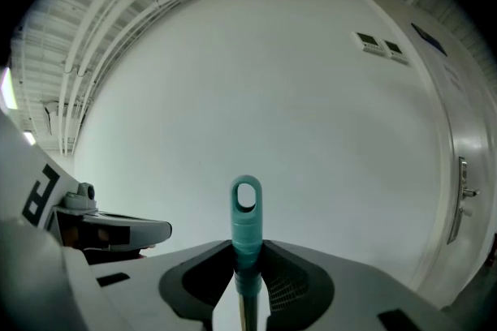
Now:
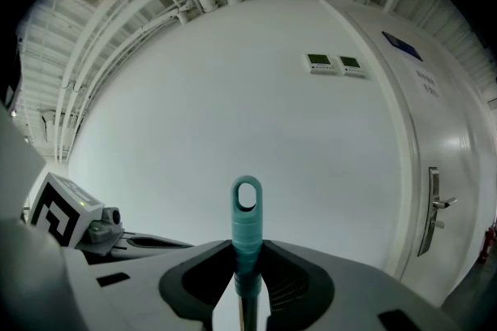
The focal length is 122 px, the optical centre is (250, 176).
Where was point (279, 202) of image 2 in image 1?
[353, 179]
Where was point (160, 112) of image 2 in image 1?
[187, 76]
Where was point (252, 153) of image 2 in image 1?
[323, 120]
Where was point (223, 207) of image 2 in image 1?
[285, 186]
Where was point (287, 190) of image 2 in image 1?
[362, 165]
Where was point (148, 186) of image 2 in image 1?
[169, 165]
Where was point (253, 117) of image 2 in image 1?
[318, 80]
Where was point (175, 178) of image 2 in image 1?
[211, 151]
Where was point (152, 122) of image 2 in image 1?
[176, 88]
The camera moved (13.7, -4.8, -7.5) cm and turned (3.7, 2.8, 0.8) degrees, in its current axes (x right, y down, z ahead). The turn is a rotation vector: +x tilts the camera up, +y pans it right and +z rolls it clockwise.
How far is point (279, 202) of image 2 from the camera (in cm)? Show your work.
Match in image 1: (353, 179)
Lens distortion: too large to triangulate
Depth by eye: about 30.2 cm
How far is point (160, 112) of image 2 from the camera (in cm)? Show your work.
Match in image 1: (187, 76)
Lens distortion: too large to triangulate
Depth by eye: about 39.8 cm
